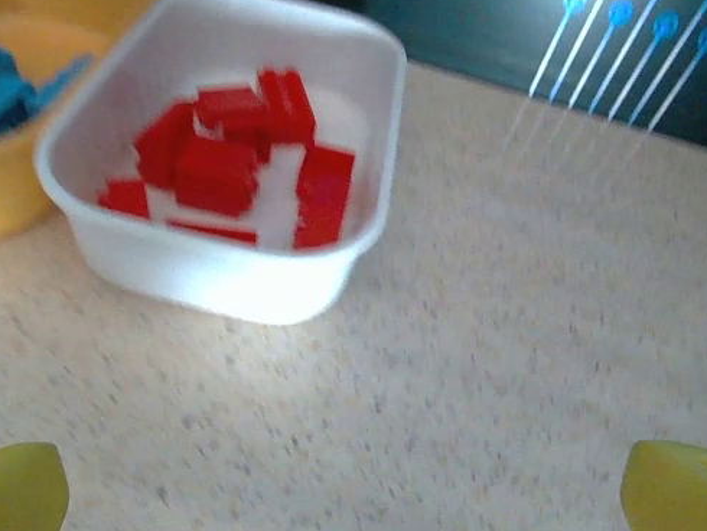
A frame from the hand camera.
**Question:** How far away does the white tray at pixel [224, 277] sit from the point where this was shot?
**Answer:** It's about 247 millimetres away.

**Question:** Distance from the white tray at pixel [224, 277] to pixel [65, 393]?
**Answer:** Approximately 86 millimetres.

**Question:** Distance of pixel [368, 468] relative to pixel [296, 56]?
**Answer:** I'd say 296 millimetres.

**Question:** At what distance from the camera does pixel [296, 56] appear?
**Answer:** I'd say 412 millimetres.

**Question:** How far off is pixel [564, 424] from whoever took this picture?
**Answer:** Pixel [564, 424] sits about 286 millimetres away.

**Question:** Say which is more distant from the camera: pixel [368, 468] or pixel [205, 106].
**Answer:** Pixel [205, 106] is further away.

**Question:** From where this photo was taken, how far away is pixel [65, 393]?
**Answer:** 243 millimetres, roughly.

